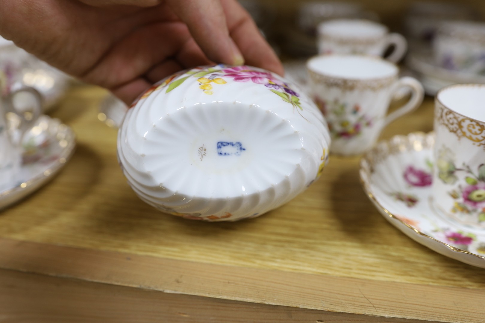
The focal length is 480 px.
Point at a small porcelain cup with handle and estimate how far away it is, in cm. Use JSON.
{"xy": [358, 98], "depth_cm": 30.6}
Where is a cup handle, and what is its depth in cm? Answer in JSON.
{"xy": [412, 101], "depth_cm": 32.0}
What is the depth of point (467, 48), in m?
0.390
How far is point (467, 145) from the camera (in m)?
0.244
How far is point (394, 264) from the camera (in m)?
0.243
